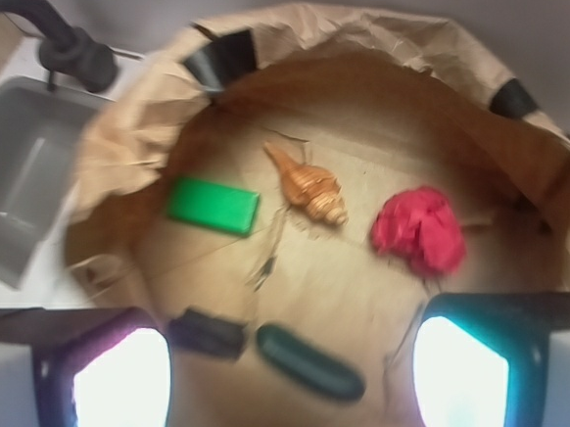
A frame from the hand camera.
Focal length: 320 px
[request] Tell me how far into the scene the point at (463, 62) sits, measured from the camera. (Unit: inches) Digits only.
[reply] 6.2
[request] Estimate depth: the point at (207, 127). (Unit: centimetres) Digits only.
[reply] 24.6
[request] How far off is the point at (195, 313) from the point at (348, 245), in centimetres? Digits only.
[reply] 11.4
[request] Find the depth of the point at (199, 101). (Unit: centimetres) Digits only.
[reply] 15.5
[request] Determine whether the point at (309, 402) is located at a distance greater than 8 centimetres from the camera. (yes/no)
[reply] yes
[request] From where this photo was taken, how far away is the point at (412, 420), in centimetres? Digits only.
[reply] 19.3
